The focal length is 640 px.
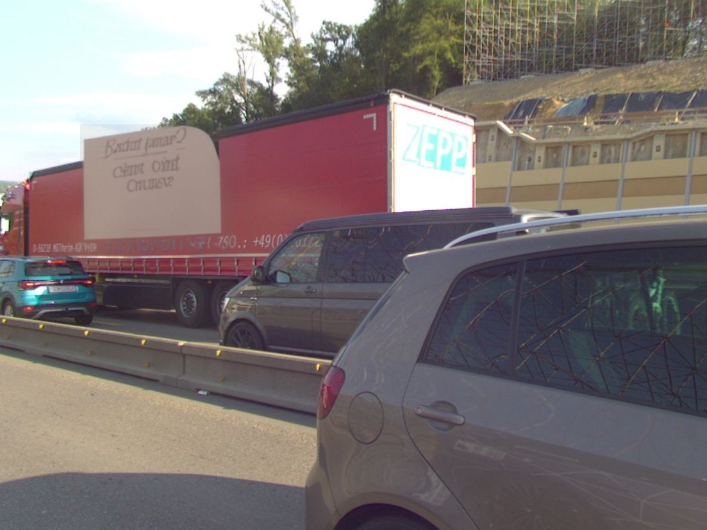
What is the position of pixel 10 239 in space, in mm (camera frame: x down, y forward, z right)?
(-789, 19904, -10712)

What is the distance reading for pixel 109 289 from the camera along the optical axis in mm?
15551

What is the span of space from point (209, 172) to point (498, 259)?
11610mm

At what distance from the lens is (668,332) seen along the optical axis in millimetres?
2442

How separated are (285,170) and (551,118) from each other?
204 ft

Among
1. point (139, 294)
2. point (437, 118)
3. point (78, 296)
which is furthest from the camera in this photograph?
point (139, 294)

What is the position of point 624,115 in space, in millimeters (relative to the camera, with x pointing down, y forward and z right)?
(-12297, 53870, 22885)

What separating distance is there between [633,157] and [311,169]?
157ft

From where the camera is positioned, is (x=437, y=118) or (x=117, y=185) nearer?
(x=437, y=118)

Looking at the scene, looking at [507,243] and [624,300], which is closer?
[507,243]

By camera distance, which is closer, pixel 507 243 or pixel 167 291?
pixel 507 243

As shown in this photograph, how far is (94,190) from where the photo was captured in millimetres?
16237

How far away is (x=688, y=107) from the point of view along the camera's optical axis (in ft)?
189

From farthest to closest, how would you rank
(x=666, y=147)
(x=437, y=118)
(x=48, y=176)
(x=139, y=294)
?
(x=666, y=147) > (x=48, y=176) > (x=139, y=294) > (x=437, y=118)

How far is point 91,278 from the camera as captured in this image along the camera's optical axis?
44.9 ft

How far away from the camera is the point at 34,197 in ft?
60.9

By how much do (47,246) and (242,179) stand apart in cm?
862

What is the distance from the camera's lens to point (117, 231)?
1547cm

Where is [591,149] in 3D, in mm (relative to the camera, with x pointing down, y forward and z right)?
(-9448, 53703, 20072)

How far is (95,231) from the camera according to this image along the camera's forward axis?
16188 mm

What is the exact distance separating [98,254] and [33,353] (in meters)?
6.37

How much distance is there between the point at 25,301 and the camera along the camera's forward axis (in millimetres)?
12781

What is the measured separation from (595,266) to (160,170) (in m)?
13.5
